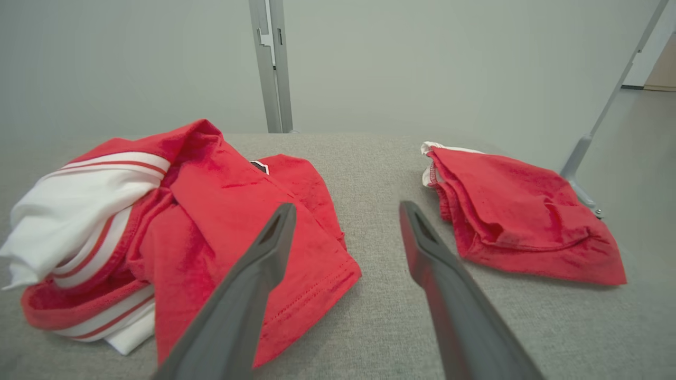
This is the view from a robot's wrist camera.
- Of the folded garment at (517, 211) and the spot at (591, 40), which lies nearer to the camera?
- the folded garment at (517, 211)
